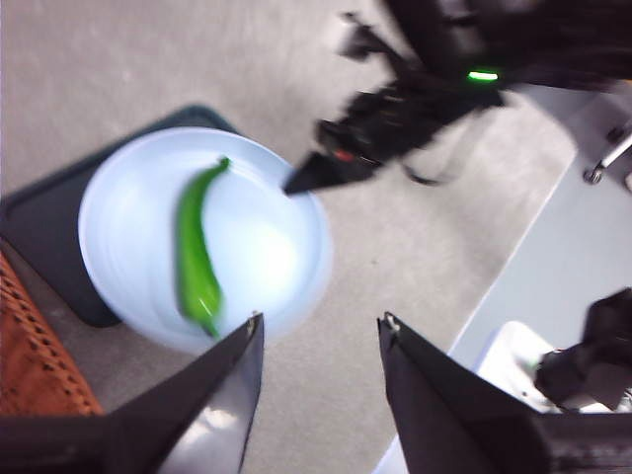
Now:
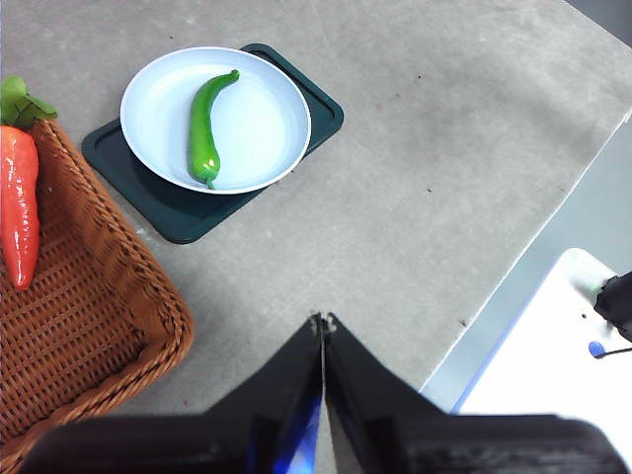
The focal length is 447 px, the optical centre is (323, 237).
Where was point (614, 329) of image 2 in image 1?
[553, 406]
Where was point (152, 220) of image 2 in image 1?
[68, 300]
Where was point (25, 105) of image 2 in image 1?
out of view
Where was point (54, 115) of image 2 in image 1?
out of view
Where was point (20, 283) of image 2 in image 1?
out of view
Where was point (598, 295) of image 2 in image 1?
[538, 371]
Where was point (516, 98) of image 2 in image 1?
[455, 169]
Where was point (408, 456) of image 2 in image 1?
on the gripper
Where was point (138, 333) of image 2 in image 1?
hidden
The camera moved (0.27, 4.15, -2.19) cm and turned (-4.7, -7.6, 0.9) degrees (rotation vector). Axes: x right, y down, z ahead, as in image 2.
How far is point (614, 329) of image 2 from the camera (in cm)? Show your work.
Same point in image 1: (553, 406)
Lens distortion: small
With the camera's turn undone = (553, 406) rotated by (4.7, 7.6, -0.9) degrees = (629, 373)
Shift in y = 373 - 329 = 44 px
Pixels from centre = 373 - 237 = 136 px
Depth = (focal length * move down - pixels from centre * move ahead) / shift = (447 * 4.15 - 136 * (-2.19)) / 44 = (1855.05 - (-297.84)) / 44 = 2152.89 / 44 = 48.9 cm
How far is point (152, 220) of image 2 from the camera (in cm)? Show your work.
Same point in image 1: (68, 300)
Lens distortion: small
With the camera's turn undone = (68, 300) rotated by (4.7, 7.6, -0.9) degrees = (144, 263)
Shift in y = 263 - 220 = 43 px
Pixels from centre = 263 - 237 = 26 px
Depth = (focal length * move down - pixels from centre * move ahead) / shift = (447 * 4.15 - 26 * (-2.19)) / 43 = (1855.05 - (-56.94)) / 43 = 1911.99 / 43 = 44.5 cm
